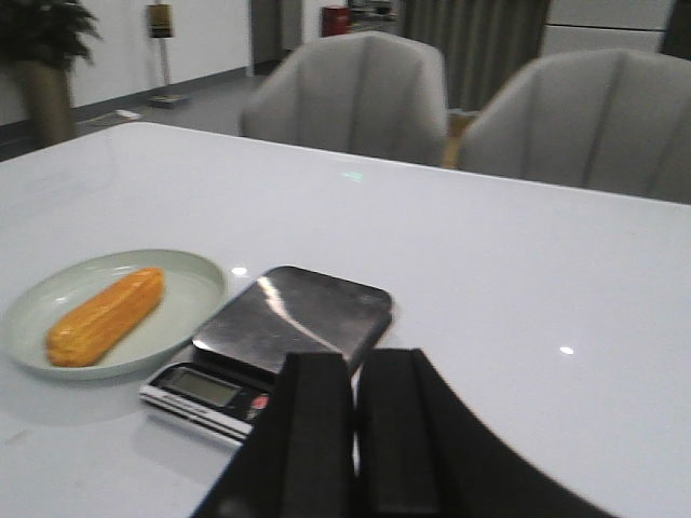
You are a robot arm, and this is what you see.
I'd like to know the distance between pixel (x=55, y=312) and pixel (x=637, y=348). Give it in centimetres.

54.8 centimetres.

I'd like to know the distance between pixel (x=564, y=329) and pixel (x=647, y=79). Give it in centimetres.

71.8 centimetres.

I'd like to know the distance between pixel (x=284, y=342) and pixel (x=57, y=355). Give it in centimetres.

18.1 centimetres.

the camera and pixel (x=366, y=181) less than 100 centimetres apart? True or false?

True.

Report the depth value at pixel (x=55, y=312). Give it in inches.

20.6 inches.

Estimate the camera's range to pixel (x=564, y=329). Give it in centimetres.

50.8 centimetres.

